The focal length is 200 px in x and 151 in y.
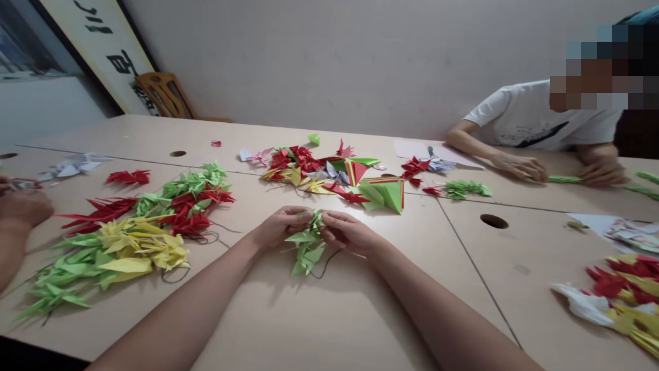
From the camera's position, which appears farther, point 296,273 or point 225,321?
point 296,273

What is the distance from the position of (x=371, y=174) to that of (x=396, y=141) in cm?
38.5

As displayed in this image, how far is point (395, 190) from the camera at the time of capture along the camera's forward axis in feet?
1.702

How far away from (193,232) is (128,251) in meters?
0.108

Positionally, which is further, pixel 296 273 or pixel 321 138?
pixel 321 138

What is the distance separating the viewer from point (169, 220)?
35.9cm

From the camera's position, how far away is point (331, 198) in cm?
52.8

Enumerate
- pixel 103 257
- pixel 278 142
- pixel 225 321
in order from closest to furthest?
pixel 225 321, pixel 103 257, pixel 278 142

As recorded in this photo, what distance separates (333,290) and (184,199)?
1.260ft

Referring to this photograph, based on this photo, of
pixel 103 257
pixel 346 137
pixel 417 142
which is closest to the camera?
pixel 103 257

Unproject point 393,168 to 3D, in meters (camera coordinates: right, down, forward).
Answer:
(0.209, -0.076, 0.725)

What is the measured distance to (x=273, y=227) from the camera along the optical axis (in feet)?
1.039

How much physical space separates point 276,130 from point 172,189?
0.636 meters

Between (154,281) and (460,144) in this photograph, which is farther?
(460,144)

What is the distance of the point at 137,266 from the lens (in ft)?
0.867

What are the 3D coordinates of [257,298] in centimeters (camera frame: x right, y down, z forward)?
(-10.7, 22.6, 27.5)

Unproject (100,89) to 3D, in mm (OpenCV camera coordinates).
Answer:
(-1663, -940, 1224)

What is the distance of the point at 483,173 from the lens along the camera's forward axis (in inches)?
30.70

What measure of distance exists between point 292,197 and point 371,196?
20.1 centimetres

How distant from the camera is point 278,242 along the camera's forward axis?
34.3 centimetres

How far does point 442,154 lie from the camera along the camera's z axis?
0.885 metres

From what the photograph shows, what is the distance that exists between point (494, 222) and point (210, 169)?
733mm

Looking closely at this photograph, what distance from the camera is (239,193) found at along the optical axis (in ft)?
1.598
